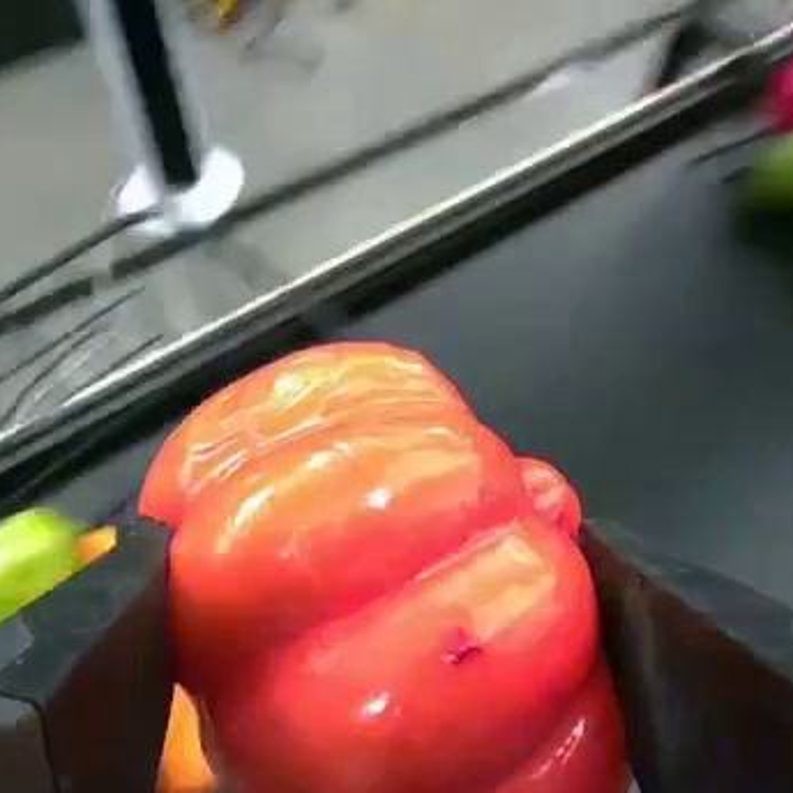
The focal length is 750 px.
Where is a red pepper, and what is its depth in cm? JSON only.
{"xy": [395, 676], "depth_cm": 7.9}
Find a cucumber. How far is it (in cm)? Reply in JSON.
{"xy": [21, 556], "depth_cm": 30.1}
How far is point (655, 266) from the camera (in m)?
0.448
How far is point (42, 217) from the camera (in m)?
1.834
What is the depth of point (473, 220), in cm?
46.4
